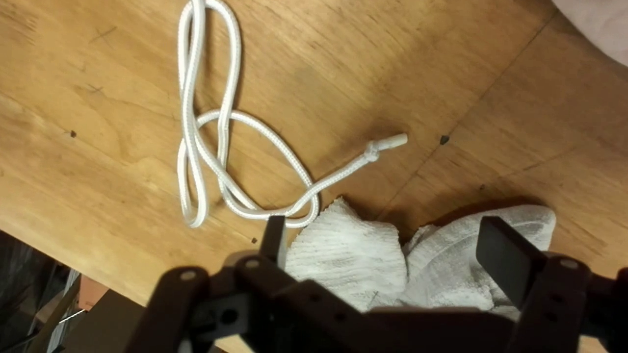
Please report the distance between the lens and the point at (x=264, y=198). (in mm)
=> around 269 mm
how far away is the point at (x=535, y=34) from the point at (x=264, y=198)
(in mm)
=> around 195 mm
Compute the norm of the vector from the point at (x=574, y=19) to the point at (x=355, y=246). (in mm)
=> around 175 mm
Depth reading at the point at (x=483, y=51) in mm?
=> around 197 mm
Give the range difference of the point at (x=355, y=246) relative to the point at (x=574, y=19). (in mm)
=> around 78 mm
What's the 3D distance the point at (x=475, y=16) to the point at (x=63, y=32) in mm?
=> around 255 mm
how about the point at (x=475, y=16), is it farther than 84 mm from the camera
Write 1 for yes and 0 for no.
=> 1
